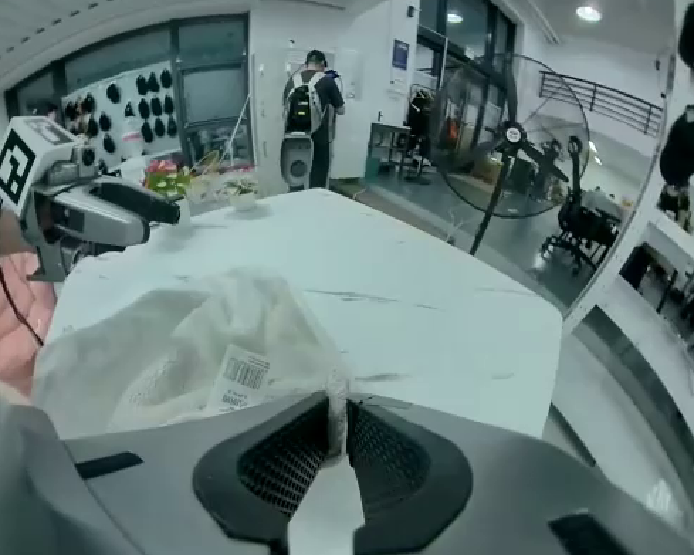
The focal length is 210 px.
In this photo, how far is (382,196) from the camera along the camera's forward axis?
2541mm

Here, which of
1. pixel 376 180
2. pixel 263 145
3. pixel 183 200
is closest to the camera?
pixel 183 200

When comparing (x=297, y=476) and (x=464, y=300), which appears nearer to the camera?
(x=297, y=476)

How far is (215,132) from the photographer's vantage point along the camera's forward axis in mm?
2309

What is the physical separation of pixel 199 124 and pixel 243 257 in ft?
10.654

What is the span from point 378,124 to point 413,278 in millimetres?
3300

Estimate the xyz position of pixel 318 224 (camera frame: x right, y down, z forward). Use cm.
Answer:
(-5.9, -11.0, 44.0)

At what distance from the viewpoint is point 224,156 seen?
2.492 meters

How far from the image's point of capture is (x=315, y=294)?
0.273m

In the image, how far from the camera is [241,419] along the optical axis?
0.229 ft

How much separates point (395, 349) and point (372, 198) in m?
2.481

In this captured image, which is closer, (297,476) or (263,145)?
(297,476)

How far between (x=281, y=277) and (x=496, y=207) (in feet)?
4.005

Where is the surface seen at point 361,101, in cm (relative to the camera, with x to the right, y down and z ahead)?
(20.4, -235.0, 243.8)

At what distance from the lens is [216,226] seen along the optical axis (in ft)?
1.329

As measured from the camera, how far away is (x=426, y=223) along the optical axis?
1.984 m

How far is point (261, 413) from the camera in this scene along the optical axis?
77mm

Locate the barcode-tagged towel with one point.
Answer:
(183, 335)
